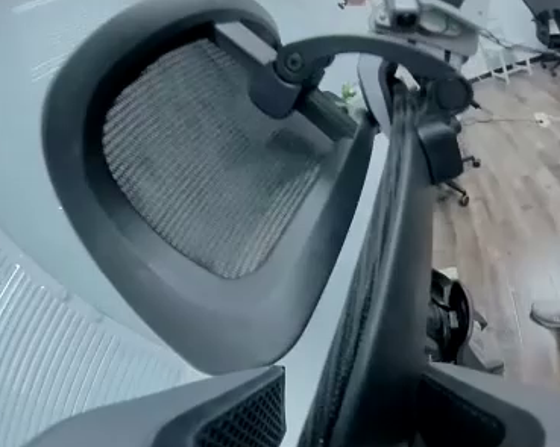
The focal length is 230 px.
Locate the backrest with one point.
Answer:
(381, 252)

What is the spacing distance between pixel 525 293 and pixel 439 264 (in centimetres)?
48.4

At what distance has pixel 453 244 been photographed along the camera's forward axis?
1.034 m

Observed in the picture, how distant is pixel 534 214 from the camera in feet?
2.377

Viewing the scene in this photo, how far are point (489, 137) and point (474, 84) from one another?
59.93 inches

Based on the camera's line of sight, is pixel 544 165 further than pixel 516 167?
No

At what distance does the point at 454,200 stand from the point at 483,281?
25.93 inches

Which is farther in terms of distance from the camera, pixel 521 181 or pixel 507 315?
pixel 521 181

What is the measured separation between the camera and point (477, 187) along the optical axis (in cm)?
114.2

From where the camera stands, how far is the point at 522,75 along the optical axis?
1.513 metres

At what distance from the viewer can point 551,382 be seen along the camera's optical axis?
0.306 m

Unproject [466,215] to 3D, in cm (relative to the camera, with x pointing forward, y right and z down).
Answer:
(107.7, 108.3, -8.1)

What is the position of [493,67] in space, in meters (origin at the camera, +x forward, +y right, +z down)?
(1.834, 2.416, -2.134)

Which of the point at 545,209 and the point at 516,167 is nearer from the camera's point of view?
the point at 545,209

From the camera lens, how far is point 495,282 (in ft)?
2.347

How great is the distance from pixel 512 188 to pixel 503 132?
2.416ft

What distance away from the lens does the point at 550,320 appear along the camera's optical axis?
413mm

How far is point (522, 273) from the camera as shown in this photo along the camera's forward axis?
2.068ft
